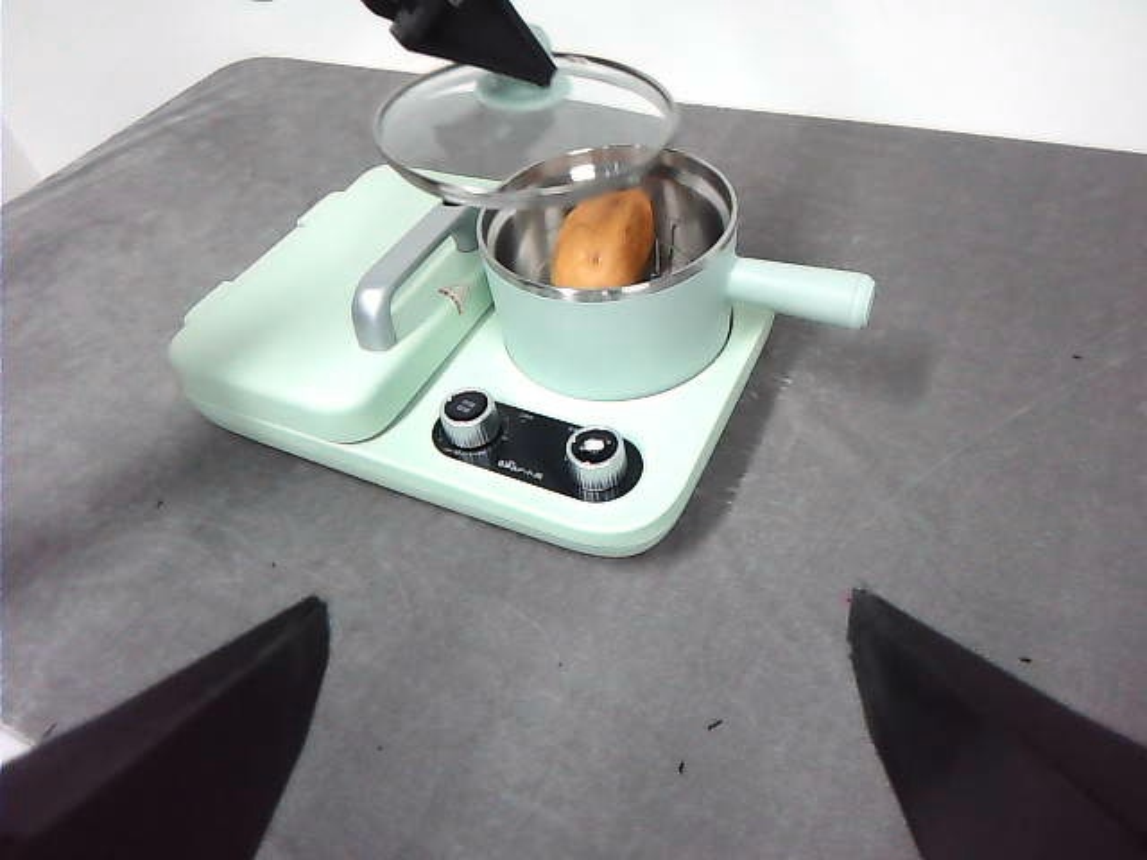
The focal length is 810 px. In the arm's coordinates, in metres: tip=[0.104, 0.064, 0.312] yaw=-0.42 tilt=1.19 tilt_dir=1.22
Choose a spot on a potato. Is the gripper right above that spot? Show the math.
Potato: at (606, 239)
Spot straight below the gripper: below the image
Error right in the image ≈ -0.013 m
Error up in the image ≈ 0.349 m
Image right, in the arm's axes = (cos(yaw), sin(yaw)) = (cos(-0.42), sin(-0.42)) = (0.913, -0.408)
Image up, in the arm's axes = (-sin(yaw), cos(yaw)) = (0.408, 0.913)
Move = error right × image right + error up × image up = -0.013 × (0.913, -0.408) + 0.349 × (0.408, 0.913) = (0.131, 0.324) m
Target = tip + move = (0.104, 0.064) + (0.131, 0.324) = (0.235, 0.388) m
Distance to move = √(0.131² + 0.324²) = 0.349 m
Lined up (within 0.02 m)? 0.349 ≥ 0.02, so no
